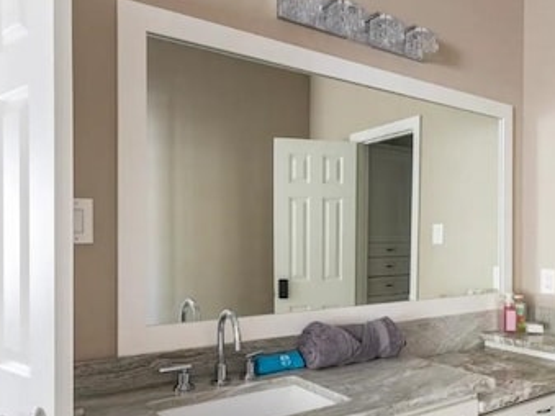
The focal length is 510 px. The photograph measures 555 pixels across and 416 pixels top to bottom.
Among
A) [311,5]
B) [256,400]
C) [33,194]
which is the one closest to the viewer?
[33,194]

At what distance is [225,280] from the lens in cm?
180

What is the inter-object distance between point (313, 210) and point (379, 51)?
72cm

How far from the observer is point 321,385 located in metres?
1.55

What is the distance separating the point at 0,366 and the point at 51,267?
0.38 m

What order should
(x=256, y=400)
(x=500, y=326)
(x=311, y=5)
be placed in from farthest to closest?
(x=500, y=326), (x=311, y=5), (x=256, y=400)

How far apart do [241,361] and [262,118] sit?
852 mm

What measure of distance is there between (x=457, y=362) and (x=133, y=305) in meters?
1.28

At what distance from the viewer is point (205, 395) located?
1.51m

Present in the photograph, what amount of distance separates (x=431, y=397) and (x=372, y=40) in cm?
139

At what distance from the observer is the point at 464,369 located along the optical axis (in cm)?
188

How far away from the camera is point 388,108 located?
7.14 feet

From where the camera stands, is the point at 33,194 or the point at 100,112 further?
the point at 100,112

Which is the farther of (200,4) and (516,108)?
(516,108)

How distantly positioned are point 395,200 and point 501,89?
0.87m

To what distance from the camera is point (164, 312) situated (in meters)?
1.68

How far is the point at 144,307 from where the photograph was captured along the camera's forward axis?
1640mm

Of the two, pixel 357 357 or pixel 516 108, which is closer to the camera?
pixel 357 357

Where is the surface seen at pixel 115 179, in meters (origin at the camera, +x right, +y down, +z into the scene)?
(-0.46, -0.08, 1.63)

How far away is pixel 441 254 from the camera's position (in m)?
2.31

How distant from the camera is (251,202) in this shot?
6.17 ft

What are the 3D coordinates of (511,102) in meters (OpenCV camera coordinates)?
(1.21, -0.55, 2.52)

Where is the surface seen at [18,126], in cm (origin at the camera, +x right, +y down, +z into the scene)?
(-58, -18, 132)
